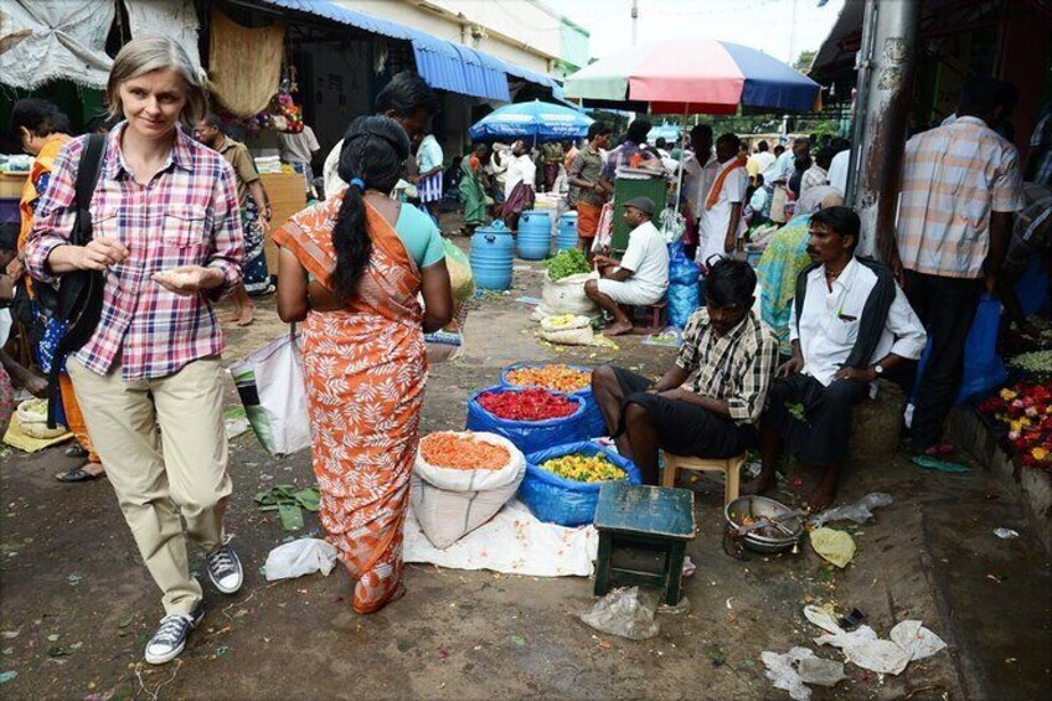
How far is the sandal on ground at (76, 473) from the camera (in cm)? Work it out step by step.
Edge pixels: (57, 480), (100, 465)
Actual size ≈ 26.6 cm
Size in the image = √((100 − 57)² + (480 − 465)²) = 46 px
Focal length ≈ 740 px
Depth = focal length × actual size / size in the image = 740 × 26.6 / 46 = 427.9 cm
